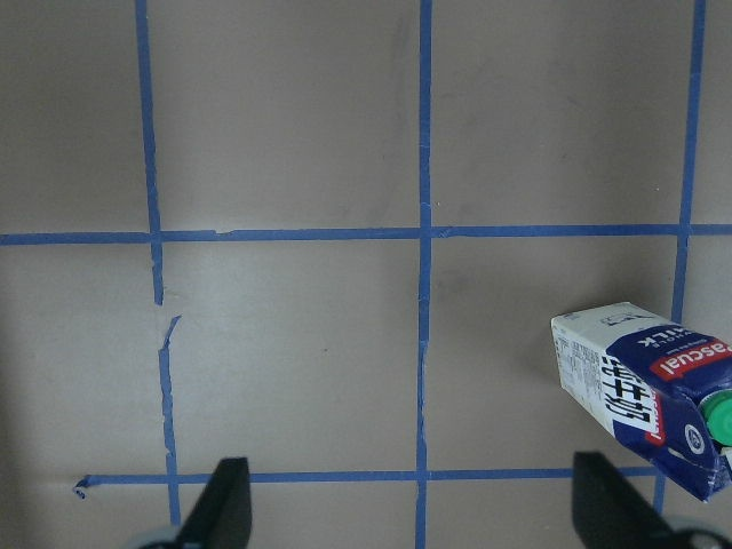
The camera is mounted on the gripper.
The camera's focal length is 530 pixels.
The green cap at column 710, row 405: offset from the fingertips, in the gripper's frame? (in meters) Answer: right 0.191, then down 0.036, then forward 0.155
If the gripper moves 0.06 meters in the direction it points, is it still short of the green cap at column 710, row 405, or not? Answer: yes
